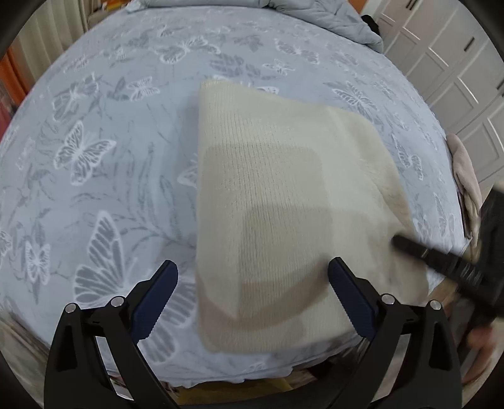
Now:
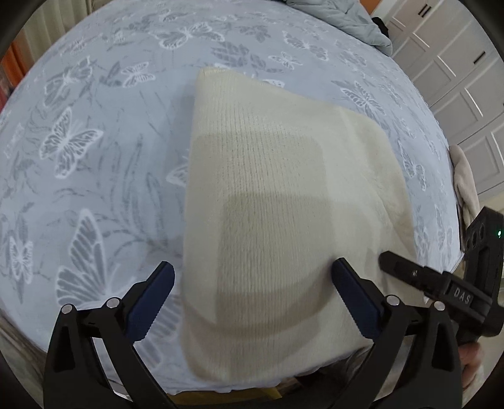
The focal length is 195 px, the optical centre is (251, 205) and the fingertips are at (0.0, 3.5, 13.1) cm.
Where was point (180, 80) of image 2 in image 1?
[183, 92]
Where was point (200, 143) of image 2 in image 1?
[208, 154]
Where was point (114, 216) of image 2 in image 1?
[131, 215]
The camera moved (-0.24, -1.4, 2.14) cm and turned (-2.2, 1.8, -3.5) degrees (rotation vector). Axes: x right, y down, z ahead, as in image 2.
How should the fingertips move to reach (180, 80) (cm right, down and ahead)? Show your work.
Match in image 1: (183, 92)
Lens distortion: too large to triangulate
Depth by eye ~ 21.6 cm
Right of the camera ~ -9.8 cm
Down from the camera ~ -17.2 cm
From the fingertips = (right, down, depth) - fingertips = (-9.8, -17.2, 21.6) - (0.0, 3.5, 13.1) = (-9.8, -20.7, 8.5) cm
Would the fingertips close on that exact spot? no
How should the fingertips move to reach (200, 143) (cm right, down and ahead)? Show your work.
Match in image 1: (208, 154)
Lens distortion: small
Without the rotation = (208, 154) rotated by (2.2, -1.8, 3.5) degrees = (205, 143)
Disparity in x = 205 - 200 = 5 px, too small to triangulate
Depth by eye ~ 12.5 cm
Right of the camera ~ -3.4 cm
Down from the camera ~ -4.2 cm
From the fingertips = (right, down, depth) - fingertips = (-3.4, -4.2, 12.5) - (0.0, 3.5, 13.1) = (-3.4, -7.7, -0.6) cm
Would the fingertips close on that exact spot? no
